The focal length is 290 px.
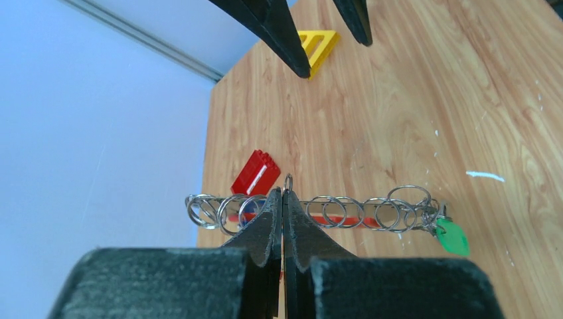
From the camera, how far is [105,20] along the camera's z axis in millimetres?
733

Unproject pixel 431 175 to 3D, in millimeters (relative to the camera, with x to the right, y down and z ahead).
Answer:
(161, 15, 319)

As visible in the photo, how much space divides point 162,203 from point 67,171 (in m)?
0.194

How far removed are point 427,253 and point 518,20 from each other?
0.264m

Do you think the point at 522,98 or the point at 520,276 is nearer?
the point at 520,276

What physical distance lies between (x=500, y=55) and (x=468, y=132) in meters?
0.089

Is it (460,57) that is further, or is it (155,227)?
(155,227)

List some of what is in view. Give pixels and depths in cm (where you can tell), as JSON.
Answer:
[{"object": "green-headed key", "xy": [453, 238]}, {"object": "yellow triangle", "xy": [317, 44], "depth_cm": 55.6}]

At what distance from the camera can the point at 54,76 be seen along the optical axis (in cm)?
60.9

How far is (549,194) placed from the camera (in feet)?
0.792

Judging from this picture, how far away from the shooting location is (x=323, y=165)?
1.469ft

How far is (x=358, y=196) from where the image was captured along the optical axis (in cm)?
38.3

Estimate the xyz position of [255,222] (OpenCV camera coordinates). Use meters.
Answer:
(-0.011, 0.021, 0.100)

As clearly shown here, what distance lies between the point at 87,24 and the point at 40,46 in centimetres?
14.0

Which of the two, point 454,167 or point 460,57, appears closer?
point 454,167

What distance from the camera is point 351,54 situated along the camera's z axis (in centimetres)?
47.8

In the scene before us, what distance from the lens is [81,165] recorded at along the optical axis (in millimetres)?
581

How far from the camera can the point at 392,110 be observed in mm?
384
